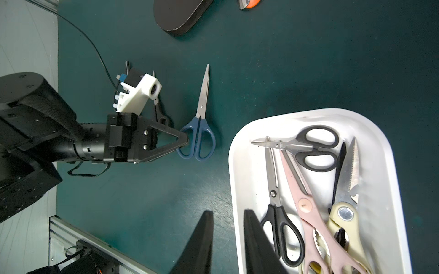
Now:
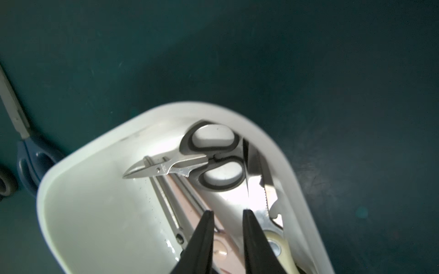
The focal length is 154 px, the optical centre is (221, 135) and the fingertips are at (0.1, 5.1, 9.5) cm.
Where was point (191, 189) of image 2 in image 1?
[294, 163]
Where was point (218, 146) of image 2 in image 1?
[321, 143]
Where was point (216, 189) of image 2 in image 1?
[311, 169]
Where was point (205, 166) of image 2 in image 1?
[310, 152]
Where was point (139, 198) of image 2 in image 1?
[251, 160]
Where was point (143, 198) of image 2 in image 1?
[252, 161]
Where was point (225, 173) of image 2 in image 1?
[320, 161]
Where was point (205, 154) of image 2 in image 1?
[312, 145]
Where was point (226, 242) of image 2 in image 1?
[313, 202]
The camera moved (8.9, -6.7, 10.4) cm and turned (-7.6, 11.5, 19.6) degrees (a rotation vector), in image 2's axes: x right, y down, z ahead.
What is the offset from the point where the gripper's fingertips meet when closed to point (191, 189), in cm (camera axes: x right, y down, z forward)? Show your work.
Same point in image 1: (294, 163)
Lens distortion: small
Corrected for the turn = (294, 163) rotated by (7.6, -11.5, -19.6) degrees = (261, 122)
Shift in x = 261 - 191 = 70 px
Pixels from centre = 261 - 221 = 40 px
Depth = (focal length * move right - pixels from centre * move ahead) / shift = (154 * 8.9 - 40 * 10.4) / 70 = (1370.6 - 416) / 70 = 954.6 / 70 = 13.6 cm
Right of the camera: about -2.7 cm
Down from the camera: about 4.5 cm
From the fingertips = (right, down, depth) - fingertips = (-2.7, 4.5, 13.6) - (0.1, 5.1, 9.5) = (-2.8, -0.6, 4.1) cm
If I closed now, would that point be between the fingertips? no
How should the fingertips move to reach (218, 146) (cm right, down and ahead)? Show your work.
Same point in image 1: (321, 143)
Lens distortion: small
Corrected for the turn = (321, 143) rotated by (7.6, -11.5, -19.6) degrees = (277, 97)
Shift in x = 277 - 218 = 59 px
Pixels from centre = 277 - 221 = 56 px
Depth = (focal length * move right - pixels from centre * move ahead) / shift = (154 * 8.9 - 56 * 10.4) / 59 = (1370.6 - 582.4) / 59 = 788.2 / 59 = 13.4 cm
Right of the camera = (x - centre x) * depth / focal length = (218 - 221) * 13.4 / 154 = -0.3 cm
Down from the camera = (y - centre y) * depth / focal length = (146 - 135) * 13.4 / 154 = 1.0 cm
From the fingertips = (right, down, depth) - fingertips = (-0.3, 1.0, 13.4) - (0.1, 5.1, 9.5) = (-0.4, -4.1, 3.9) cm
If I closed now, would that point be between the fingertips? no
